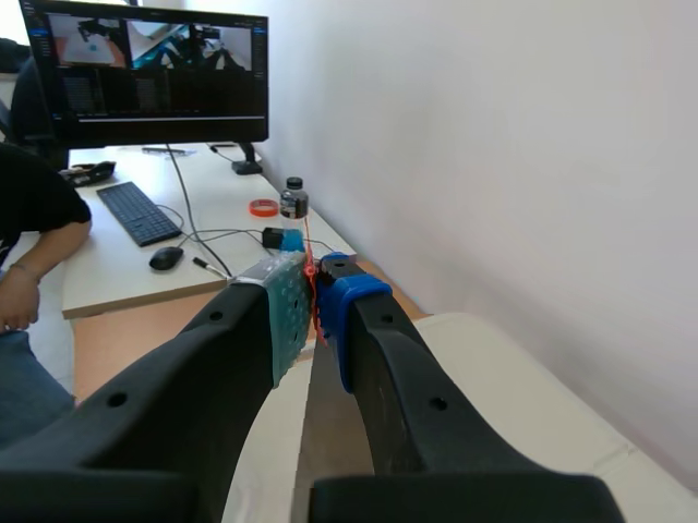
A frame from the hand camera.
**Question:** what is distance of the spot at [289, 231] to the camera
**Answer:** Around 108.7 cm

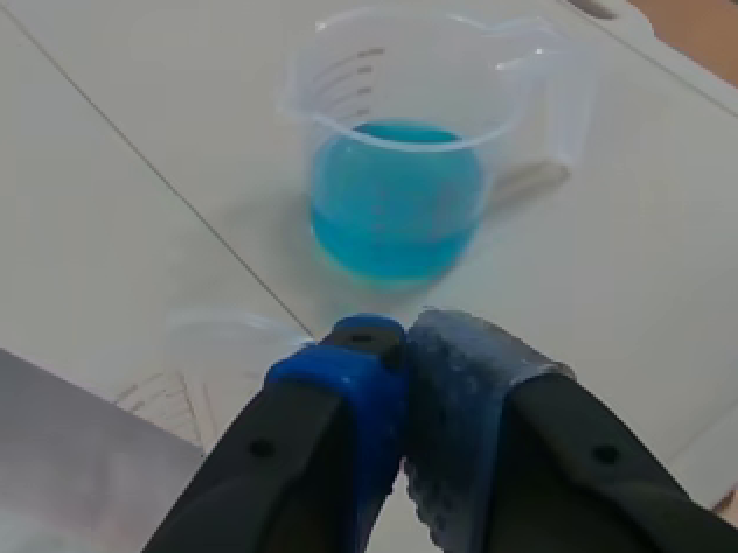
**Question:** what is distance of the spot at [94, 381] to the camera
**Answer:** Around 36.2 cm

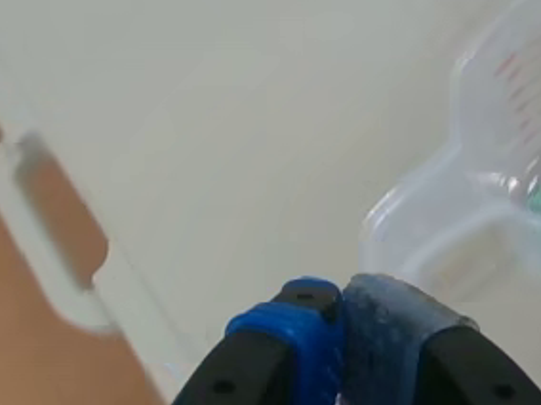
**Question:** what is distance of the spot at [208, 103] to the camera
**Answer:** Around 38.3 cm

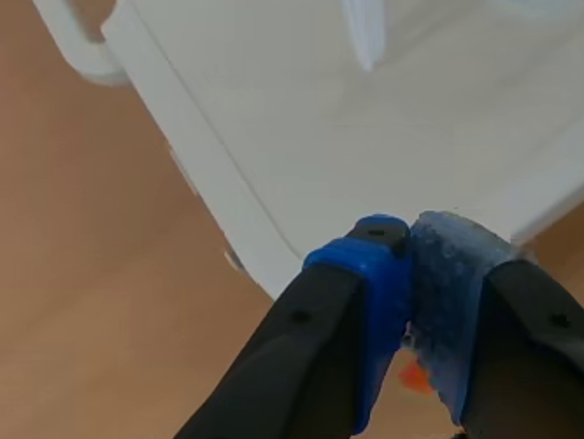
**Question:** what is distance of the spot at [20, 155] to the camera
**Answer:** Around 66.5 cm

